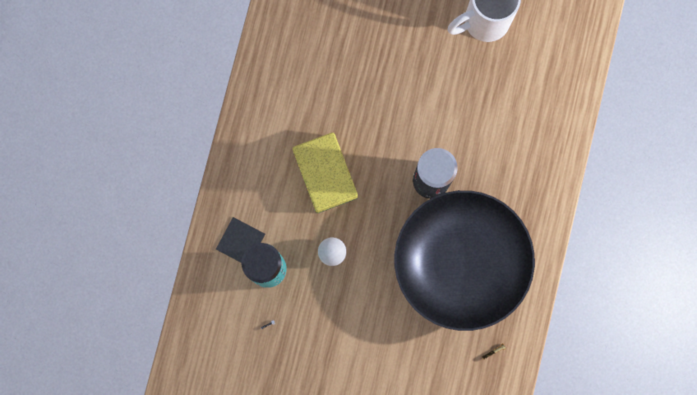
Taking depth into account, the can located at column 264, row 265 and the bowl located at column 464, row 260 are 0.3 meters apart.
Taking depth into account, the spot at column 333, row 253 and the sponge located at column 325, row 172 are 0.1 meters apart.
Taking depth into account, the spot at column 659, row 357 and the ball located at column 332, row 251 are 1.2 meters apart.
Taking depth into account, the spot at column 323, row 161 and the spot at column 44, row 159 are 1.1 meters apart.
Taking depth into account, the spot at column 434, row 44 and the spot at column 326, row 197 are 0.3 meters apart.
Seen from the camera, the sponge located at column 325, row 172 lies at a depth of 1.7 meters.
